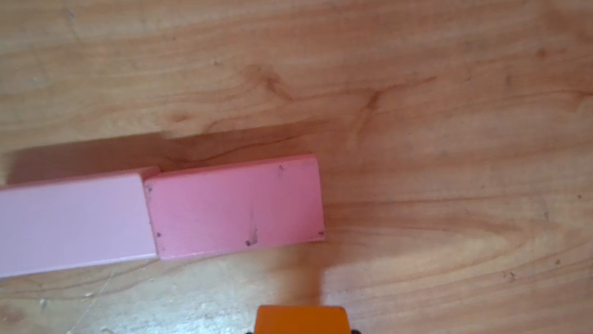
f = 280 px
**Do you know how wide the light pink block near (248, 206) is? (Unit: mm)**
Just about 29 millimetres.

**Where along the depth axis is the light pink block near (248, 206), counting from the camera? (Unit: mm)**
I'd say 99 millimetres.

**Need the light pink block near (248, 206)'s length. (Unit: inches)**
It comes to about 2.4 inches.

